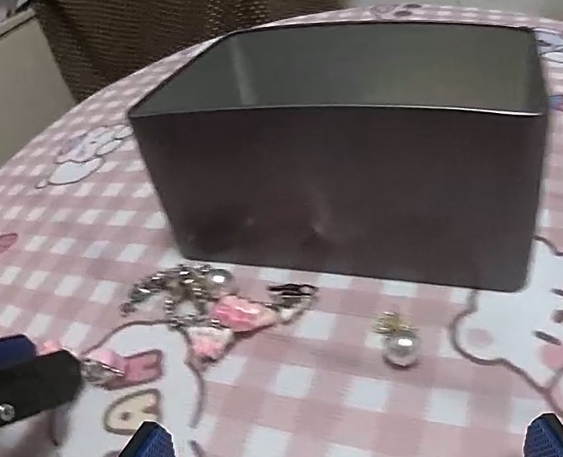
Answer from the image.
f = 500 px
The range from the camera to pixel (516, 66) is 8 inches.
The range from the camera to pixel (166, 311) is 8 inches.
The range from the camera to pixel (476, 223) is 6 inches.
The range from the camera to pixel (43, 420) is 6 inches.
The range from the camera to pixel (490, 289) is 7 inches.
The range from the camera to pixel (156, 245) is 9 inches.
